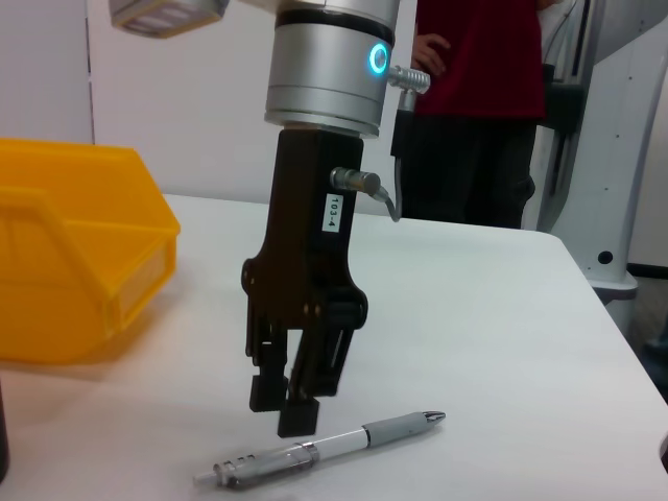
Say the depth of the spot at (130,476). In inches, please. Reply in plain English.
12.7 inches from the camera.
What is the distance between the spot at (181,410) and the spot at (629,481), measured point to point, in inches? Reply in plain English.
roughly 10.0 inches
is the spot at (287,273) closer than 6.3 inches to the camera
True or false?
false
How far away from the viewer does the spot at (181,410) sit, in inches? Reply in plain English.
The depth is 14.9 inches.
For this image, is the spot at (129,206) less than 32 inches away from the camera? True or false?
true
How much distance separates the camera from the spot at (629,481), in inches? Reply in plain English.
Estimated at 13.6 inches.
